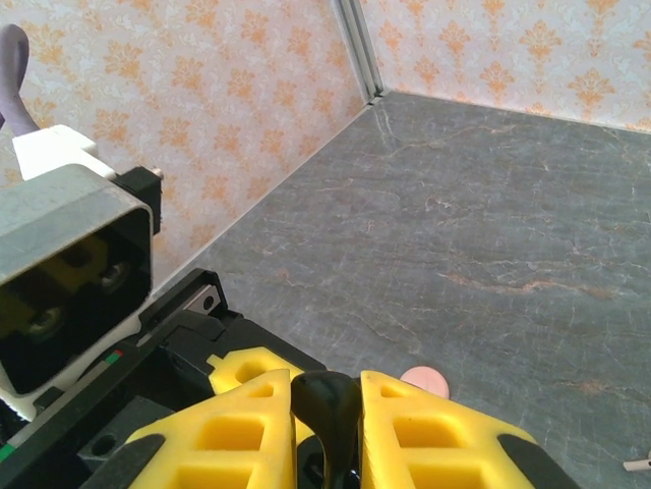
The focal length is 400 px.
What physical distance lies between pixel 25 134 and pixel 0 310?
7.6cm

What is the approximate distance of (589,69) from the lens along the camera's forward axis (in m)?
0.53

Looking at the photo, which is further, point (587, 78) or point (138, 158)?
point (138, 158)

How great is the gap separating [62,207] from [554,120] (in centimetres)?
65.0

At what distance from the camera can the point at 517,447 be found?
0.06 m

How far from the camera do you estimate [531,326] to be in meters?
0.39

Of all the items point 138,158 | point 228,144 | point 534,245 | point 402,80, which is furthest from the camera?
point 402,80

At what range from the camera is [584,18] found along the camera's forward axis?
493 millimetres

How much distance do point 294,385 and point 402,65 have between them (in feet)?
2.62

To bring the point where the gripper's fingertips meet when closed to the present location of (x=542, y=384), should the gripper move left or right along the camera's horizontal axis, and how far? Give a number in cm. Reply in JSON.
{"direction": "right", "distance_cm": 19.2}

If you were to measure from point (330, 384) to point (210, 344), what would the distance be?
2.48 inches

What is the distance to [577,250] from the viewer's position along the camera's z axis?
1.414 ft

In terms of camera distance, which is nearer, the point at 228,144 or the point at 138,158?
the point at 138,158

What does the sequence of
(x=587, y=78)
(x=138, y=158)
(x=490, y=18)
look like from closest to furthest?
(x=587, y=78), (x=490, y=18), (x=138, y=158)

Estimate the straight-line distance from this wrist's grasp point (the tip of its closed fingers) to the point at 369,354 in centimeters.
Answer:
35.9

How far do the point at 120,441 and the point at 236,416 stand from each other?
5.9 cm

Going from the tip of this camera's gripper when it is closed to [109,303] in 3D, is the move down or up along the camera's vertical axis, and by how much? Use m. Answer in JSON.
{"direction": "up", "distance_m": 0.019}

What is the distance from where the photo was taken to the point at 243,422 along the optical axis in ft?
0.23

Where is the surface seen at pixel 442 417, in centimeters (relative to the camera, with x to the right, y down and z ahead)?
(2.0, 3.1, 7.0)

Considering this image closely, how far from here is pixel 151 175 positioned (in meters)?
0.12

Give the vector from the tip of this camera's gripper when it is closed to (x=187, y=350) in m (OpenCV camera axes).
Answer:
(-0.047, 0.001, 0.036)

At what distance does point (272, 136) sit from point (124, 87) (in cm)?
27.0

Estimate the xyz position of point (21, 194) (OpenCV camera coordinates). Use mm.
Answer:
(-67, -10, 86)

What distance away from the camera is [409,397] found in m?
0.08

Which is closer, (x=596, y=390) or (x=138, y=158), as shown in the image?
(x=596, y=390)

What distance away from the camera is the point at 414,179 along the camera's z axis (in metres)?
0.60

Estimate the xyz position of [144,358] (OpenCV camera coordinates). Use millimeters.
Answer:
(-59, 38, 127)
